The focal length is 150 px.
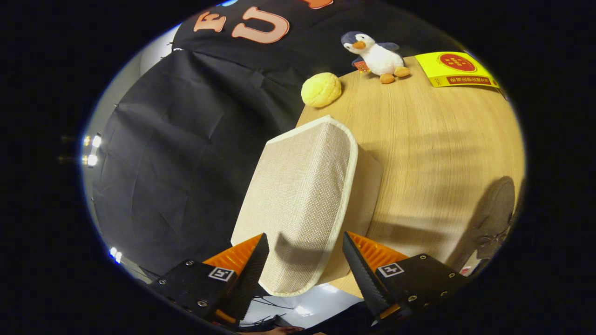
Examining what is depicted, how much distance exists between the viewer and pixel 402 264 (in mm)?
66

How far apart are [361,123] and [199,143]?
80.9cm

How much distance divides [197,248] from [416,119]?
1248 millimetres

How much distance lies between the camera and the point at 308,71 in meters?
0.715

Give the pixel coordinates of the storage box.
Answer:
(302, 195)

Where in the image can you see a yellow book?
[456,70]

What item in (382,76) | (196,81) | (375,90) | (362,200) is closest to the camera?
(362,200)

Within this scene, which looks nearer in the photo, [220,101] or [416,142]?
[416,142]

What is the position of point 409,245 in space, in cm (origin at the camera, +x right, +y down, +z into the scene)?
(18.7, 14.6, 19.2)

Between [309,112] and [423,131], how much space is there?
517 millimetres

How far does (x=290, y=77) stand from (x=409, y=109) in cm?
80.6

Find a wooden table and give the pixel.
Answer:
(443, 139)

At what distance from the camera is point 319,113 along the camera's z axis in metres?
0.580

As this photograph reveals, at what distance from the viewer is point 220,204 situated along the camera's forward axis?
79.7cm

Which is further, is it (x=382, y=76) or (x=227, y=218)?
(x=227, y=218)

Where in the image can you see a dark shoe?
(493, 218)

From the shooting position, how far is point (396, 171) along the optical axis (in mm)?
272

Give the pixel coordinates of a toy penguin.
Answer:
(376, 56)

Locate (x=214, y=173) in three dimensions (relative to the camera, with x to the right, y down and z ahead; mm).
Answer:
(-504, 2, 770)

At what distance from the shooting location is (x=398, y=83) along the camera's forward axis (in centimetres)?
30.2

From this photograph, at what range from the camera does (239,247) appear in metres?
0.112

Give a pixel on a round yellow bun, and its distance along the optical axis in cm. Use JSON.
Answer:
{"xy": [321, 90], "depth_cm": 46.2}

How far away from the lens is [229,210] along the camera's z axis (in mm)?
829
